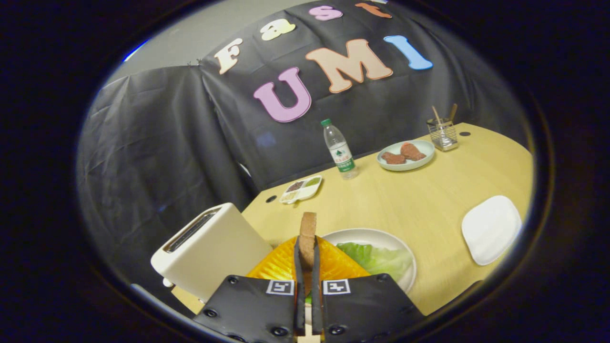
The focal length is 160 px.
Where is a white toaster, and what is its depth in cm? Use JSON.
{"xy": [209, 247], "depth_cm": 17.6}
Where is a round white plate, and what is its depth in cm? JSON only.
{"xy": [362, 234], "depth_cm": 24.5}
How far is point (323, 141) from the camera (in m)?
0.85
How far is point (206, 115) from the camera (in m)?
0.83
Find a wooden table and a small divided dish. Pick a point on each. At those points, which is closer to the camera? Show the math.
Wooden table: pixel (429, 200), depth ≈ 26.6 cm
Small divided dish: pixel (301, 189), depth ≈ 58.6 cm
Comparison: 26.6 < 58.6
Answer: wooden table
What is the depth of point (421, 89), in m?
0.53
